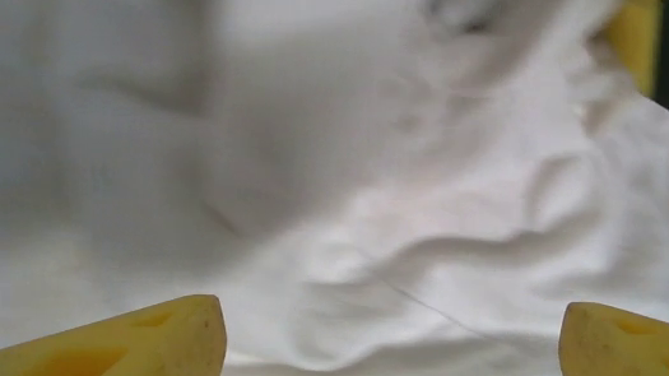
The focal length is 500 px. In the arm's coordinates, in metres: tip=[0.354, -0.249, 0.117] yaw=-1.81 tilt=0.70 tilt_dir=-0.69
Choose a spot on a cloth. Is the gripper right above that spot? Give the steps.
Cloth: at (311, 87)
Going straight down, the gripper lands at: (298, 273)
Offset right in the picture ≈ 0.002 m
Offset up in the picture ≈ 0.072 m
Picture right, in the arm's axes = (cos(yaw), sin(yaw)) = (cos(-1.81), sin(-1.81)) = (-0.237, -0.972)
Picture up, in the arm's axes = (-sin(yaw), cos(yaw)) = (0.972, -0.237)
Move = offset right * picture right + offset up * picture up = 0.002 * (-0.237, -0.972) + 0.072 * (0.972, -0.237) = (0.070, -0.019) m
Target = tip + move = (0.354, -0.249) + (0.070, -0.019) = (0.424, -0.268) m
Length of the move = sqrt(0.070^2 + (-0.019)^2) = 0.073 m
Lined up (within 0.02 m)? 0.073 >= 0.02, so no
